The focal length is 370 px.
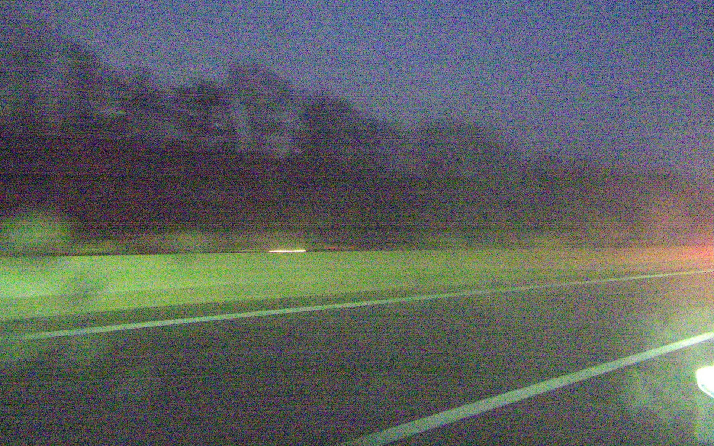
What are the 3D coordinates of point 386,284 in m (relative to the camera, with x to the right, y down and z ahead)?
(0.66, 1.37, 8.85)

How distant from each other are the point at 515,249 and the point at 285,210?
2768 centimetres

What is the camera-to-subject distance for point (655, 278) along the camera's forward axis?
37.5 feet

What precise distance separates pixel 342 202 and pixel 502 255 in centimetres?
2788

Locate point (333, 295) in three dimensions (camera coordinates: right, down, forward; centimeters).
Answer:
(-58, 146, 794)

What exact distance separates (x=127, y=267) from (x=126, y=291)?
15.7 inches

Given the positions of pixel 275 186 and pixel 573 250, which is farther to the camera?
pixel 275 186

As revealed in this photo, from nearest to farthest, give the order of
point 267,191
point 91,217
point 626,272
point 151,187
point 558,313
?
point 558,313
point 626,272
point 91,217
point 151,187
point 267,191

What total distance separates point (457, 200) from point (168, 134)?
113 ft

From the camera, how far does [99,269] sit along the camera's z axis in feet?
20.4

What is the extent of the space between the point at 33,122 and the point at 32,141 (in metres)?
1.39

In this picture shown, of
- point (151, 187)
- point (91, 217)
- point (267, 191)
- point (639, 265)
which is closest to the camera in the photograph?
point (639, 265)

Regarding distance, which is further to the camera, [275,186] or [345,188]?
[345,188]

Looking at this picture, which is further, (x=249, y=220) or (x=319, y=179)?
(x=319, y=179)

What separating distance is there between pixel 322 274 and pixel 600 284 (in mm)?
7468

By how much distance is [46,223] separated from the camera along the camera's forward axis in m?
26.9

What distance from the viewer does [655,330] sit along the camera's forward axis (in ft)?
18.4

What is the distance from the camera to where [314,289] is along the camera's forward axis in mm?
7891

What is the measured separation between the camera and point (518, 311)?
263 inches

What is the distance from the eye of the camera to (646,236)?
17.5m

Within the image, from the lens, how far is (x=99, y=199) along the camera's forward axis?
29378 millimetres

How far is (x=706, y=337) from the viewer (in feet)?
17.5

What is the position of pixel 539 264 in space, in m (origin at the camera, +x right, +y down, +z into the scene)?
(5.92, 1.24, 12.03)
